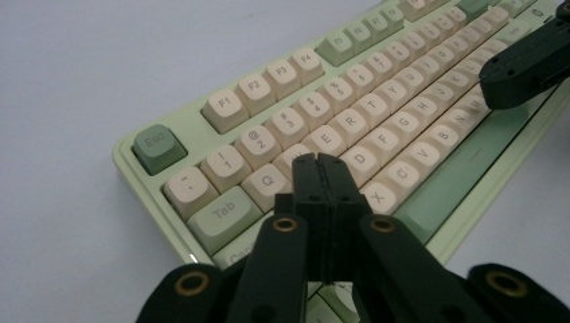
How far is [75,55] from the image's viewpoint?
0.216 meters

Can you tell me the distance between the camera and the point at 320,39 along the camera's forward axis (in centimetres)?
19.1

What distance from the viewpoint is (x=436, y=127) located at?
0.160 metres

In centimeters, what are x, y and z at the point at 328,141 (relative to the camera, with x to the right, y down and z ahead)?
(2.2, -1.0, 14.7)

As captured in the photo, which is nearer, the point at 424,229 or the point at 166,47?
the point at 424,229

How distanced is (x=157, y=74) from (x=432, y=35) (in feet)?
0.640

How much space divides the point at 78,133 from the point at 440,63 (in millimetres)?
234

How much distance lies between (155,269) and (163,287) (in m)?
0.092

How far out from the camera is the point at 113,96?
19.6cm

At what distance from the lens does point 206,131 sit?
148 millimetres

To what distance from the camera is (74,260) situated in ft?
0.449

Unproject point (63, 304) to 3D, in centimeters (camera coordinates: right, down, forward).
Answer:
(-9.7, 6.2, 12.7)

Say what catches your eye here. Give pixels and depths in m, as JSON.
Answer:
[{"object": "keyboard", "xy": [377, 101], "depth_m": 0.164}]

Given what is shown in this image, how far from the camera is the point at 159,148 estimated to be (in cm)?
13.0

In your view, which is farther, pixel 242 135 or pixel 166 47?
pixel 166 47

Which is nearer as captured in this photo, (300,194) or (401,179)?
(300,194)

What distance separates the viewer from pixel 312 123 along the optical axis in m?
0.153

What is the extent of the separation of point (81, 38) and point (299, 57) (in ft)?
0.594
